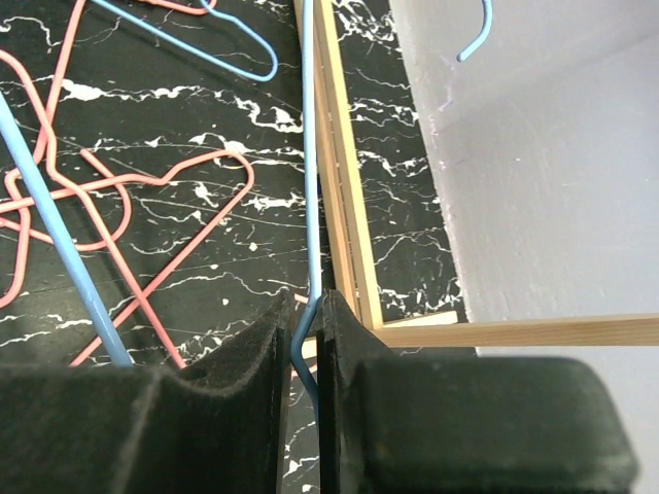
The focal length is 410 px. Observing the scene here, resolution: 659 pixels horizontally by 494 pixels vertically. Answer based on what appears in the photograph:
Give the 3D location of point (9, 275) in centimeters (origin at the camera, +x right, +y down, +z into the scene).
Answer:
(-17.7, 1.3, 22.1)

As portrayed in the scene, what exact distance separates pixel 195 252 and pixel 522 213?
33.3 cm

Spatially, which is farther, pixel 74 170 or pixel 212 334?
pixel 212 334

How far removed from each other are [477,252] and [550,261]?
7.9 cm

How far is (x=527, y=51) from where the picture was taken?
409 mm

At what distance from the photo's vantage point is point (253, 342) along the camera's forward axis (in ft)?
0.299

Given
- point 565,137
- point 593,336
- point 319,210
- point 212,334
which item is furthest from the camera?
point 565,137

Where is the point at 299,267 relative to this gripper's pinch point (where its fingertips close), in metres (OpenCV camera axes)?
(-0.018, -0.003, 0.191)

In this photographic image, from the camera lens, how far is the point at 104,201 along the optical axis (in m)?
0.257

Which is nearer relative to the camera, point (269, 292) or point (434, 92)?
point (269, 292)

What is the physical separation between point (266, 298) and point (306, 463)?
0.429 feet

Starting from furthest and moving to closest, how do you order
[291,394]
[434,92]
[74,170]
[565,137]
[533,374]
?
[434,92]
[565,137]
[291,394]
[74,170]
[533,374]

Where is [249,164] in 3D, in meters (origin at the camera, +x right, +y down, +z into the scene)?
(-0.064, -0.069, 0.324)

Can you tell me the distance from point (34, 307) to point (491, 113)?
44.5 centimetres

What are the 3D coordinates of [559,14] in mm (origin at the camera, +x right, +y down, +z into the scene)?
(221, -227, 385)

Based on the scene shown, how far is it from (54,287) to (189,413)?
0.793ft

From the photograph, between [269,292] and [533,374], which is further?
[269,292]

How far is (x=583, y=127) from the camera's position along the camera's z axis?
37.9cm

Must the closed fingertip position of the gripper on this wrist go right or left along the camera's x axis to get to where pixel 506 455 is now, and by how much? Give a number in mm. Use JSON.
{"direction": "right", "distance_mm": 21}

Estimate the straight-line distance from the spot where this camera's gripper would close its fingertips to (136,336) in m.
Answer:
0.160

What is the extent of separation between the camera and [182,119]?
300 mm

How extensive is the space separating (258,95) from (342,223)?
132 millimetres

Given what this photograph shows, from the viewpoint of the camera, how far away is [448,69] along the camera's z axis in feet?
1.553

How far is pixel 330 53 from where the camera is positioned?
348 mm

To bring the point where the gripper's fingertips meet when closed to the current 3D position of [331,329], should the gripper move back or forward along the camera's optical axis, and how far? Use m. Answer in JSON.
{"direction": "back", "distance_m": 0.049}

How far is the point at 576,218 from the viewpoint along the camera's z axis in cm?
39.0

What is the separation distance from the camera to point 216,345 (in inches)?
11.24
